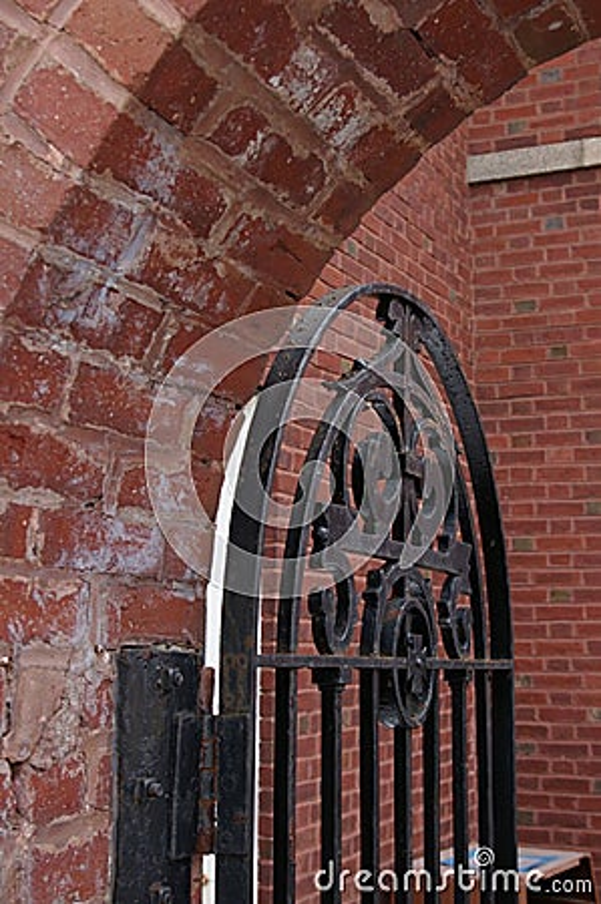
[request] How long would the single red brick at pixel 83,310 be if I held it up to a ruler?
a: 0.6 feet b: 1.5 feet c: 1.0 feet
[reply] a
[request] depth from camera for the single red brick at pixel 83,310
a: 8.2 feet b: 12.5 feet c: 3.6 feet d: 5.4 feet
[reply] a
